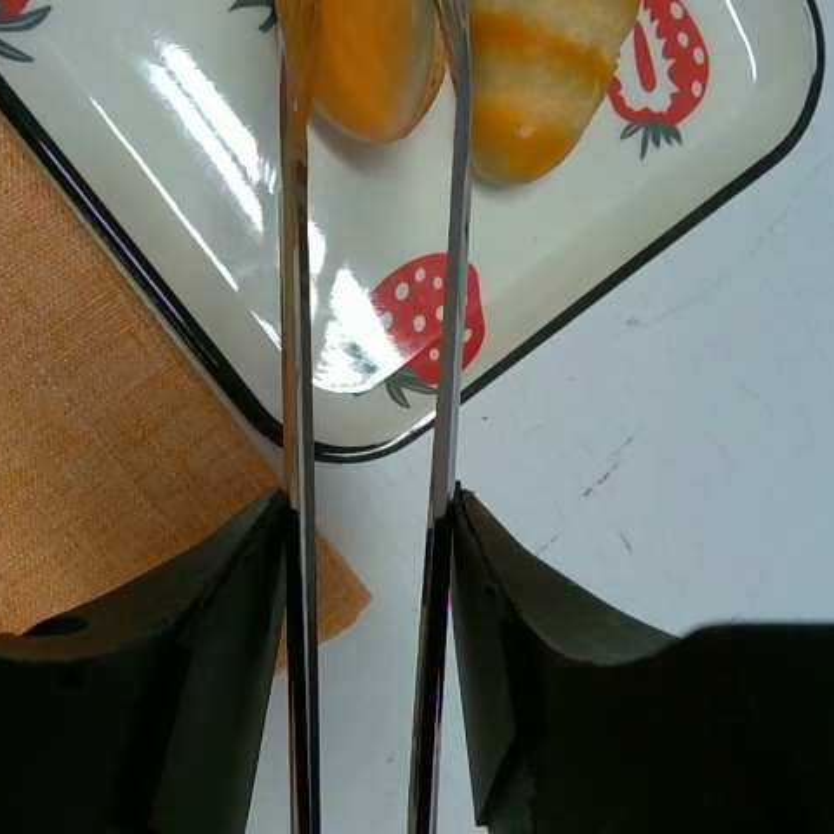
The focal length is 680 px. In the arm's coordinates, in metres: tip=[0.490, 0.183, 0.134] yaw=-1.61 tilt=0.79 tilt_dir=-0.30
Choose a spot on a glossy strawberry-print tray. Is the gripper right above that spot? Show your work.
Glossy strawberry-print tray: pixel (145, 105)
Where the gripper would land: (309, 436)
Offset right in the picture ≈ -0.053 m
Offset up in the picture ≈ 0.112 m
Picture right, in the arm's axes = (cos(yaw), sin(yaw)) = (cos(-1.61), sin(-1.61)) = (-0.039, -0.999)
Picture up, in the arm's axes = (-sin(yaw), cos(yaw)) = (0.999, -0.039)
Move = offset right · picture right + offset up · picture up = -0.053 · (-0.039, -0.999) + 0.112 · (0.999, -0.039) = (0.114, 0.049) m
New position = tip + move = (0.490, 0.183) + (0.114, 0.049) = (0.604, 0.232) m
Distance to move = √(0.114² + 0.049²) = 0.124 m
Lined up (within 0.02 m)? 0.124 ≥ 0.02, so no
